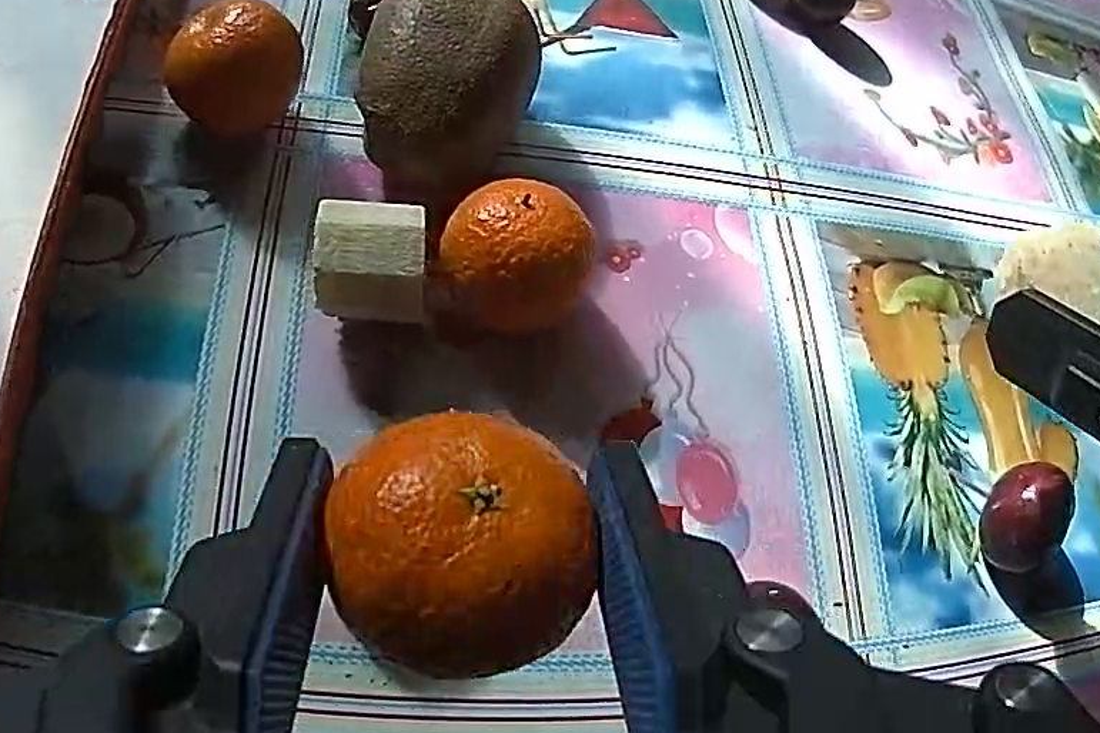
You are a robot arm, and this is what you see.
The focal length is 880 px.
At a constant speed, which of the kiwi at [450, 67] or the large orange at [457, 531] would the camera reach sooner if heading straight for it?
A) the large orange
B) the kiwi
=> A
If this scene were split into depth-ordered layers for compositing, would the layer for the large orange at [457, 531] sit above the layer for the kiwi at [450, 67]?
A) yes
B) no
=> A
